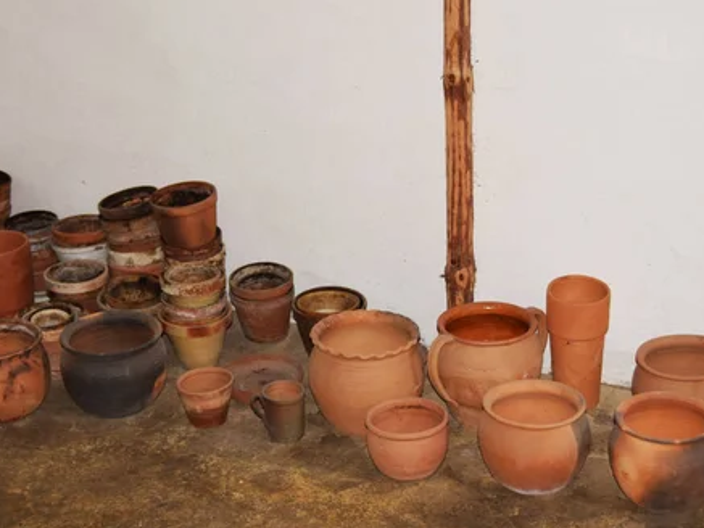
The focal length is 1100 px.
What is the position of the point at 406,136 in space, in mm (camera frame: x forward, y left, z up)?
(4865, -242, 567)

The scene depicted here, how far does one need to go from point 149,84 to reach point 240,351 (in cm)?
139

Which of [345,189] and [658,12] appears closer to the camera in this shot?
[658,12]

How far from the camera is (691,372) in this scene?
446 centimetres

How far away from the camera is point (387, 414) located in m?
4.43

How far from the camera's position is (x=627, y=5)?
4.23 metres

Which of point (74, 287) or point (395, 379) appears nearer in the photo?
point (395, 379)

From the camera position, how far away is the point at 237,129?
5.27m

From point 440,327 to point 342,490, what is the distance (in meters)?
0.81

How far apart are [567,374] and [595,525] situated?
0.81m

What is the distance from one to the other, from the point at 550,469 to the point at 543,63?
63.9 inches

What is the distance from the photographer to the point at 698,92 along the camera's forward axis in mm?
4243

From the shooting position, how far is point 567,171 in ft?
15.0

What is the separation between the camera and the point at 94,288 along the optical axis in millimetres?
5308

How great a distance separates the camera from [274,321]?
5.30 metres

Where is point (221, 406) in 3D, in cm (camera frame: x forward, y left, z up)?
(466, 55, -61)

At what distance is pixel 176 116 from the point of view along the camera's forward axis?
17.7 ft

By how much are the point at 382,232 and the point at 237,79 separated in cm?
99

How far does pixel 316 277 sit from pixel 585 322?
1.44m

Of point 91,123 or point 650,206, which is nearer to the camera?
point 650,206

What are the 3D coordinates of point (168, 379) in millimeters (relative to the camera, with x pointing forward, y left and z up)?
(5133, 860, -540)
